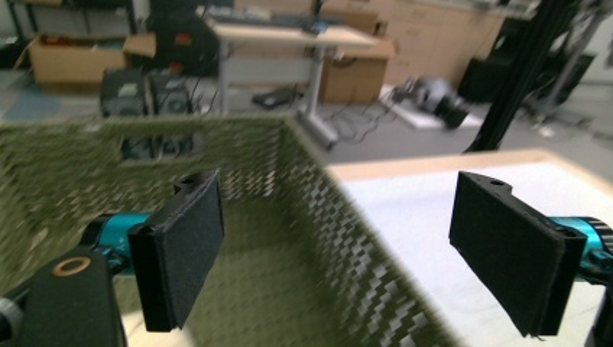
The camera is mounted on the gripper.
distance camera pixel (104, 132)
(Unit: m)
about 0.29 m
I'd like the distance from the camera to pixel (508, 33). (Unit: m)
about 3.14 m
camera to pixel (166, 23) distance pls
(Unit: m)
about 2.31 m
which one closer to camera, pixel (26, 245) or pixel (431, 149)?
pixel (26, 245)
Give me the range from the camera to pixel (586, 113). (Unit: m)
about 3.19 m
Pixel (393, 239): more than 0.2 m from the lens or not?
yes
